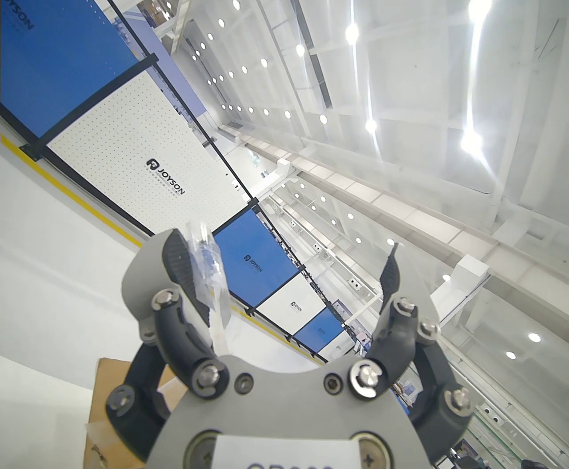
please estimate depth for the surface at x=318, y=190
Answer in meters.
13.65
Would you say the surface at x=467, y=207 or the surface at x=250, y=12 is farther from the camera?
surface at x=250, y=12
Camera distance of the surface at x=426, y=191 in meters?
8.86
